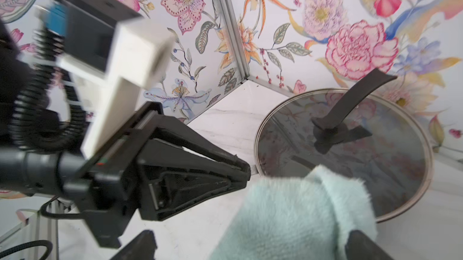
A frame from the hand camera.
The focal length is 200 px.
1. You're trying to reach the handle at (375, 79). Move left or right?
Right
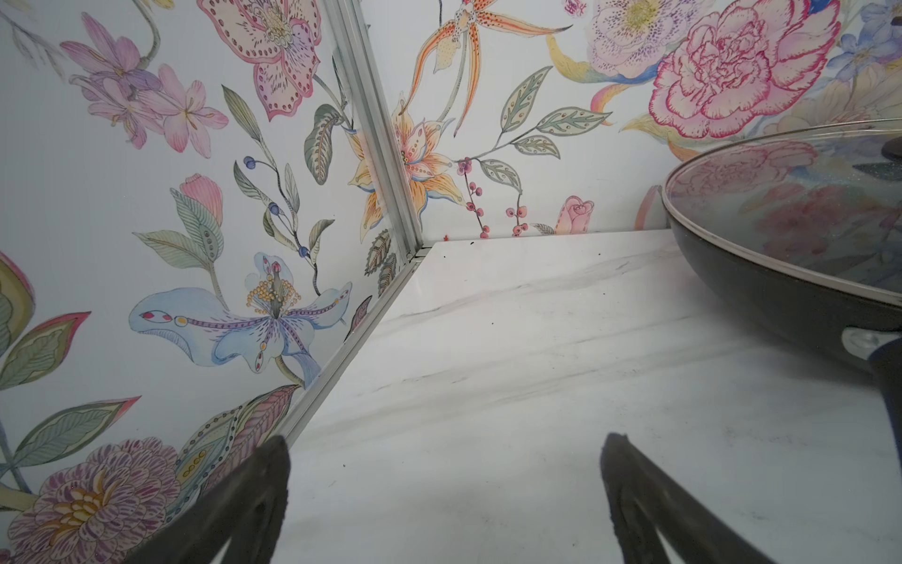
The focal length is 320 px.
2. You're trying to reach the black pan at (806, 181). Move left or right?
Right
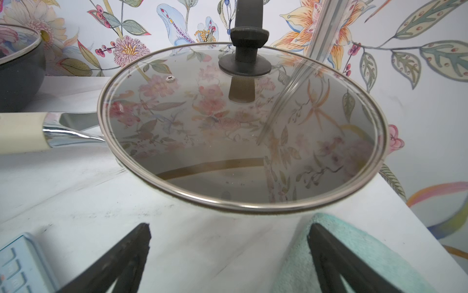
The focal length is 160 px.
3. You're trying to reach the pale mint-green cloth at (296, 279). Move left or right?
Right
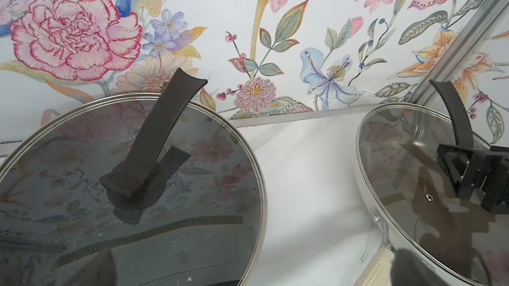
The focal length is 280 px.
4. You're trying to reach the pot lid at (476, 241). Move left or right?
Right
